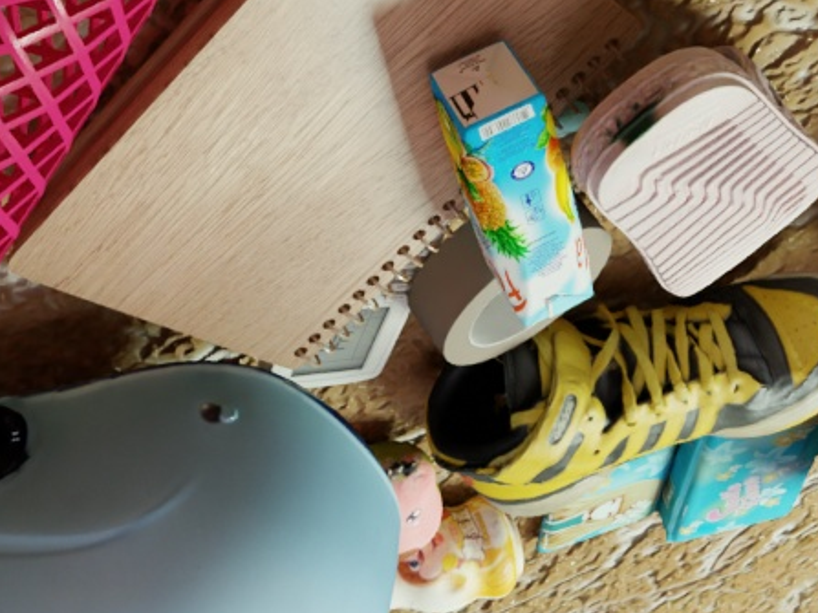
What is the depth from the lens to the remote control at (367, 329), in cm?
76.4
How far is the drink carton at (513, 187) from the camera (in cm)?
65.8
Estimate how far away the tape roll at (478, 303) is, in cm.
76.7
